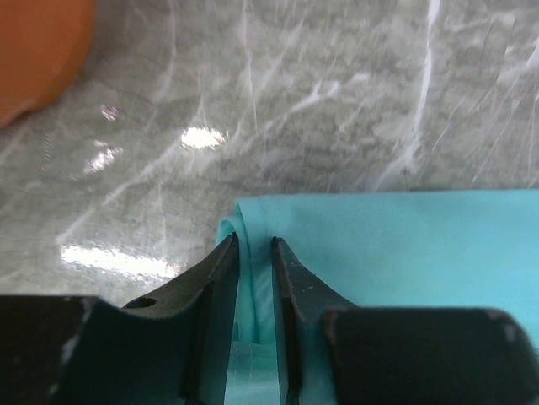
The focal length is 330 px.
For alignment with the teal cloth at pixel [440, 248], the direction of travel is right.
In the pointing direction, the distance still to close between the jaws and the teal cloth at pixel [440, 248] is 0.7 centimeters.
